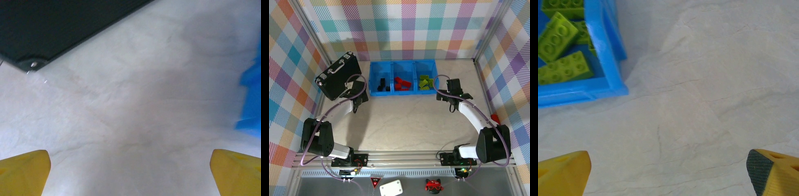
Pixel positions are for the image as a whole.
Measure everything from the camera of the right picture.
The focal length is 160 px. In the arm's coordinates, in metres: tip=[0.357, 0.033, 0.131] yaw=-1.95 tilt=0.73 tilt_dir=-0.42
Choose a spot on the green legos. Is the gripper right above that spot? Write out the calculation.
Green legos: at (560, 53)
Spot straight below the gripper: (665, 150)
Error right in the picture ≈ -0.143 m
Error up in the picture ≈ 0.127 m
Picture right, in the arm's axes = (cos(yaw), sin(yaw)) = (cos(-1.95), sin(-1.95)) = (-0.370, -0.929)
Picture up, in the arm's axes = (-sin(yaw), cos(yaw)) = (0.929, -0.370)
Move = error right · picture right + error up · picture up = -0.143 · (-0.370, -0.929) + 0.127 · (0.929, -0.370) = (0.171, 0.086) m
Goal = tip + move = (0.357, 0.033) + (0.171, 0.086) = (0.528, 0.119) m
Length of the move = √(0.171² + 0.086²) = 0.191 m
Lined up (within 0.02 m)? 0.191 ≥ 0.02, so no
